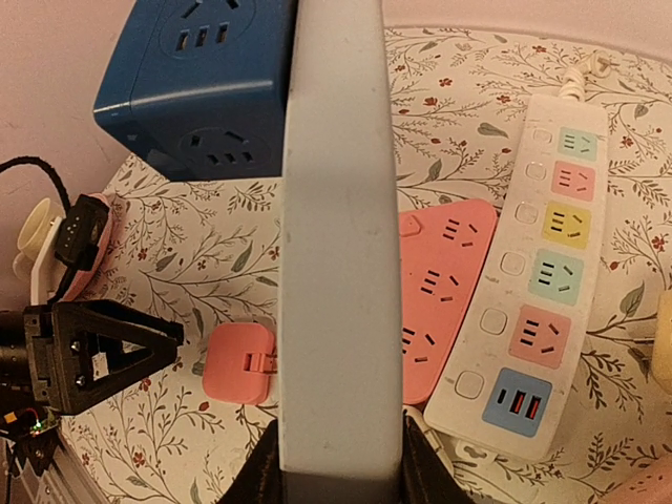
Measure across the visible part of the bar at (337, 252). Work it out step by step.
Real size ≈ 2.5 cm
Edge pixels: (282, 252), (398, 252)
Size in the image = 398 − 282 = 116 px
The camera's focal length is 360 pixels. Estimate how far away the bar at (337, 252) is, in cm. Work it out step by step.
Depth = focal length × real size ÷ size in the image = 360 × 2.5 ÷ 116 = 7.8 cm
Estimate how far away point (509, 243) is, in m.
0.223
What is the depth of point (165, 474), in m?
0.244
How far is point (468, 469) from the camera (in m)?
0.187
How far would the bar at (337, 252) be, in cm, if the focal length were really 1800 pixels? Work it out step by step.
Depth = focal length × real size ÷ size in the image = 1800 × 2.5 ÷ 116 = 38.8 cm
